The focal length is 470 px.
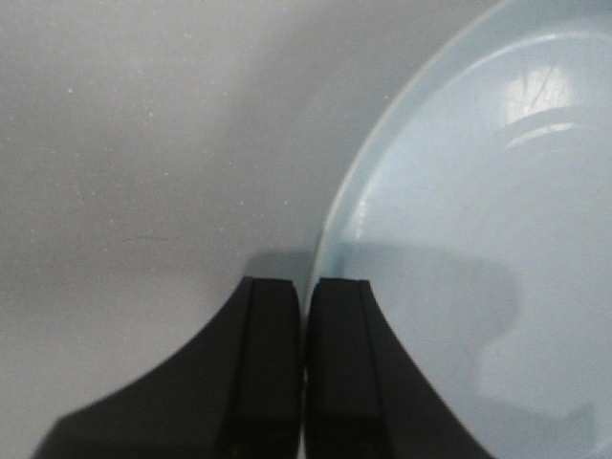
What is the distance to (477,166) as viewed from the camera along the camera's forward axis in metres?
0.141

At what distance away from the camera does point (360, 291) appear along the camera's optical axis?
0.111m

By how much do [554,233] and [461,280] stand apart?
1.39 inches

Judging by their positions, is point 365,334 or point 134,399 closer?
point 134,399

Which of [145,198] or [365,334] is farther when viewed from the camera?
[145,198]

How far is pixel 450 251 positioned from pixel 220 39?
0.091 metres

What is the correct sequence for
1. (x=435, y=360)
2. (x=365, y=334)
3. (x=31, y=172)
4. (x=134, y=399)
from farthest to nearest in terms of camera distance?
(x=435, y=360)
(x=31, y=172)
(x=365, y=334)
(x=134, y=399)

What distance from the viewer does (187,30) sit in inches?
5.01

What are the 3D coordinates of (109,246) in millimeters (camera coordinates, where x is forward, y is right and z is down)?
(136, -57, 11)

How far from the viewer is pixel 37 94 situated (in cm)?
12.4

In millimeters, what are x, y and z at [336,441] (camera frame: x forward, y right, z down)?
(72, 4, 36)

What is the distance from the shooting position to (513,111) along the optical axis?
141 millimetres

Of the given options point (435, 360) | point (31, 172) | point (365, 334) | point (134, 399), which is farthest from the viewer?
point (435, 360)

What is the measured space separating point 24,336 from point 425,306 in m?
0.119

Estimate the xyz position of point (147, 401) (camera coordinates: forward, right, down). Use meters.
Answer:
(0.068, -0.023, 0.028)

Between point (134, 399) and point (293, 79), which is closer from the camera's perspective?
point (134, 399)

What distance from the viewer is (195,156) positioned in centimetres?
13.5

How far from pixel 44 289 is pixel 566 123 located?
0.164 meters

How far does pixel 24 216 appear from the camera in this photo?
0.426 feet

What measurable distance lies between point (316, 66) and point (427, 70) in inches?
1.23

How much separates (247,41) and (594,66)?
0.348 ft

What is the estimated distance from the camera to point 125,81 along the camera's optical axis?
12.7 centimetres

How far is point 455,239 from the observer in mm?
143
